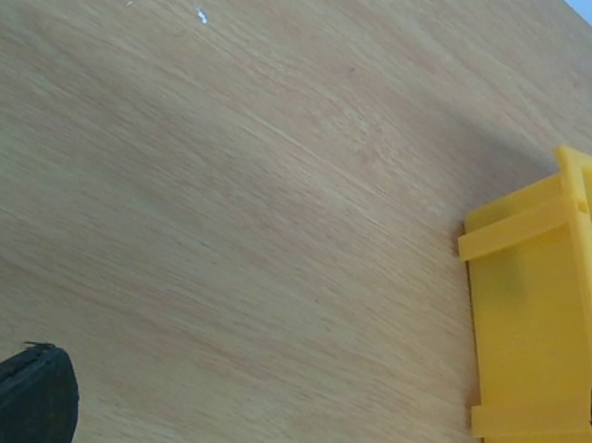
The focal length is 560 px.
I want to know how far the point at x=124, y=24 is from the camera. Use inches. Format: JSON -> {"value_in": 9.7}
How far does the point at x=135, y=296 lie from the point of view of this shot? Use inches. Format: JSON -> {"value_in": 8.3}
What distance is there between the point at x=554, y=64 and the point at x=124, y=24? Use inches. Format: JSON -> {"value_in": 14.4}
Which of the point at x=115, y=432 or the point at x=196, y=196 is the shorter distance from the camera? Format: JSON -> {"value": "point at x=115, y=432"}
Tell me the distance from the camera to the point at x=554, y=64. Use inches. Format: JSON -> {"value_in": 17.9}
what is distance of the point at x=548, y=163 to the camera
Use inches. Format: JSON -> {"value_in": 15.5}
What depth would a depth sensor at the camera report for the point at x=581, y=88? Use inches. Format: JSON -> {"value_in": 18.4}
